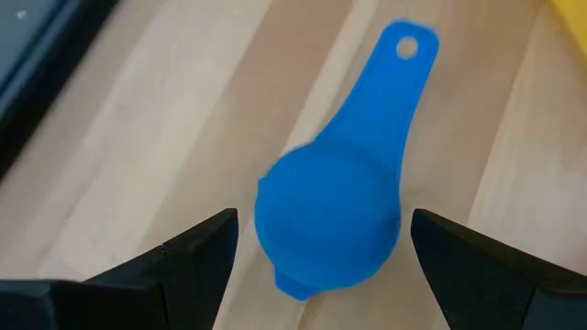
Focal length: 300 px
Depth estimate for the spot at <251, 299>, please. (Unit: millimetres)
138 millimetres.
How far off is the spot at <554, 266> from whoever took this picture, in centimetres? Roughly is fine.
7 centimetres.
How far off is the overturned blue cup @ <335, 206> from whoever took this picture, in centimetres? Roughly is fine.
11 centimetres.
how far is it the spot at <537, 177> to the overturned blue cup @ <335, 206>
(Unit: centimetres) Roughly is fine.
10 centimetres.
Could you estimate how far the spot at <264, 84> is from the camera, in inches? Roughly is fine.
7 inches.
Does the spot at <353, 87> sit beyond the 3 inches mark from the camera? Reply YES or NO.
YES.
